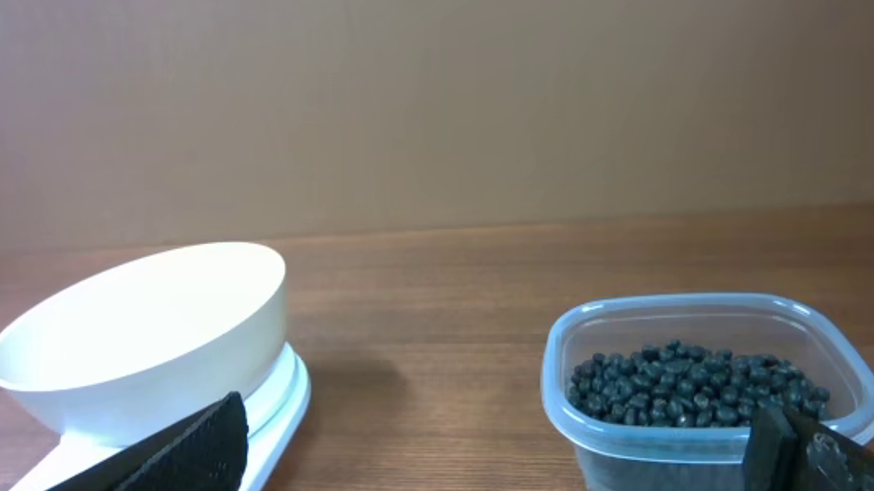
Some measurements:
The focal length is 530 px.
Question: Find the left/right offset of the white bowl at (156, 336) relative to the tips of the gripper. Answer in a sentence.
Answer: Compared with the fingertips, the white bowl sits off to the side by 266 millimetres to the left.

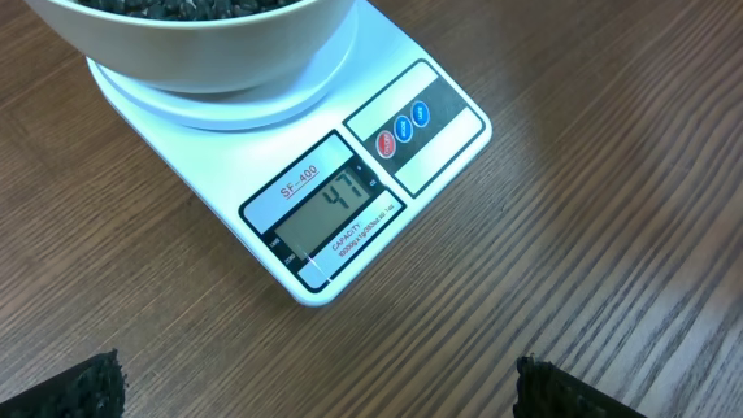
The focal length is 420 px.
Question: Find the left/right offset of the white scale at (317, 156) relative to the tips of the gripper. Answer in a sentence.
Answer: Compared with the fingertips, the white scale sits off to the side by 5 millimetres to the left.

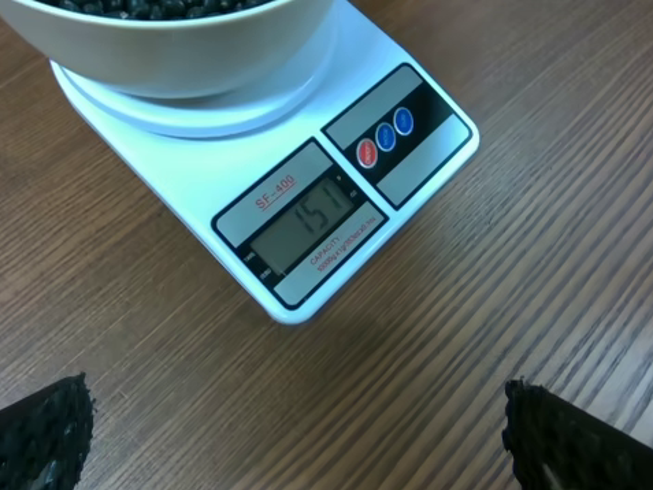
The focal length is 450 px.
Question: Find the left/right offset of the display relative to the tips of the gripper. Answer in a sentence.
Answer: Compared with the fingertips, the display sits off to the side by 2 millimetres to the right.

